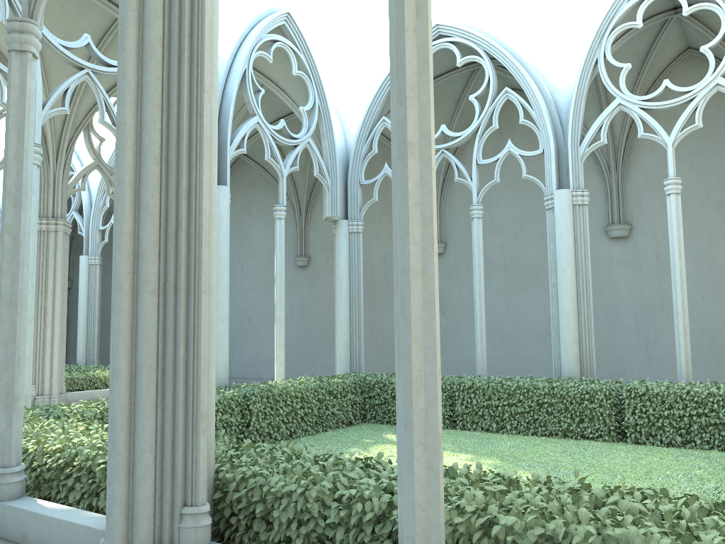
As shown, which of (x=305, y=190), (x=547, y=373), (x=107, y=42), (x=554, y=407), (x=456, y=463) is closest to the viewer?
(x=456, y=463)

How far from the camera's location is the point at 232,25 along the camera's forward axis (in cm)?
1174

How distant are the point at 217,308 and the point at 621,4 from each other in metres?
8.33

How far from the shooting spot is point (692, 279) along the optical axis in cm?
1336

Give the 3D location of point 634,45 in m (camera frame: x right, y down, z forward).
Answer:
(5.60, -4.65, 12.92)

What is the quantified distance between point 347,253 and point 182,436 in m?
9.83

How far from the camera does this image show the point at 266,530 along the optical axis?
11.5 feet

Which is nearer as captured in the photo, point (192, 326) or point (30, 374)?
point (192, 326)

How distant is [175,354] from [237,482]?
2.88ft

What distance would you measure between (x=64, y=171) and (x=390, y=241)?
27.8 feet

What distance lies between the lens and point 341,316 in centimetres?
1289

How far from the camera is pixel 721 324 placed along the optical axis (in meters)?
13.0

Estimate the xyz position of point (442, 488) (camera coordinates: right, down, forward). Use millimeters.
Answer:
(331, 890, 2583)

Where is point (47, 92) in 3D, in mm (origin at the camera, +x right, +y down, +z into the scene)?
(-6082, -3461, 12107)

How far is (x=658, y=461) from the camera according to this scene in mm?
7682

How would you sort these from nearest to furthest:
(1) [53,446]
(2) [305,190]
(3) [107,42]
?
(1) [53,446] < (3) [107,42] < (2) [305,190]

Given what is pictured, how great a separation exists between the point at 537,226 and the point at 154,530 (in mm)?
13401

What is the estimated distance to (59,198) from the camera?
12641mm

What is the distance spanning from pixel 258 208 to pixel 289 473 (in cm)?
1726

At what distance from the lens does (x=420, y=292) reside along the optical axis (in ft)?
8.65

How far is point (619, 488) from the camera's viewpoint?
3.08 meters

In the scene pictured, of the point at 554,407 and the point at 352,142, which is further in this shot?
the point at 352,142
